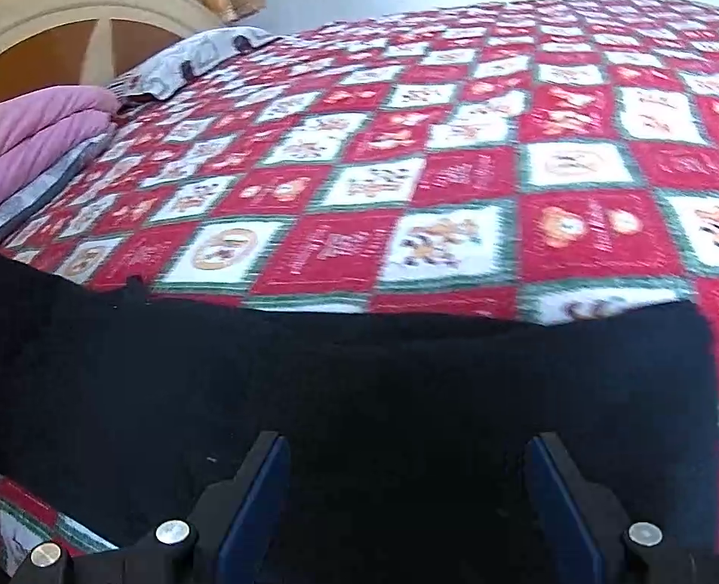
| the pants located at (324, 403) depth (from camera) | 0.206 meters |
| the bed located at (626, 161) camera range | 0.307 meters |
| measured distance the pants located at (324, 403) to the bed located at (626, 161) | 0.288 meters |
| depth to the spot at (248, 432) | 0.211 meters |
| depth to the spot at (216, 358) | 0.245 meters |
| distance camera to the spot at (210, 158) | 0.547 meters |
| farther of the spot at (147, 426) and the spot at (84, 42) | the spot at (84, 42) |
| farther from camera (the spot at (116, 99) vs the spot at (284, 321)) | the spot at (116, 99) |
